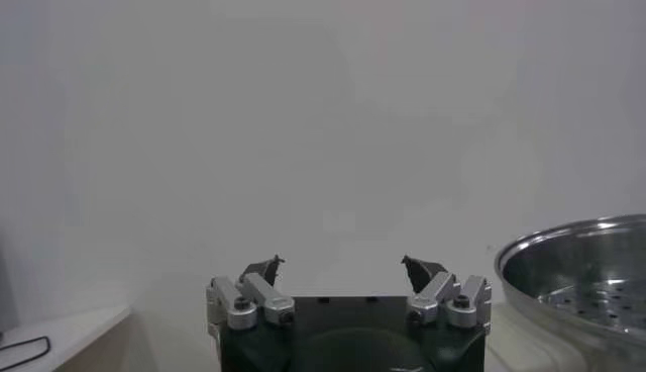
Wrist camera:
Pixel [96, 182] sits 0.638 m from the camera.
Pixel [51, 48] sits 0.618 m from the camera.
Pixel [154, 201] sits 0.639 m from the camera.
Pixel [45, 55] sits 0.620 m from the camera.
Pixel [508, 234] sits 0.639 m from the camera.
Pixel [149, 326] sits 0.663 m from the camera.
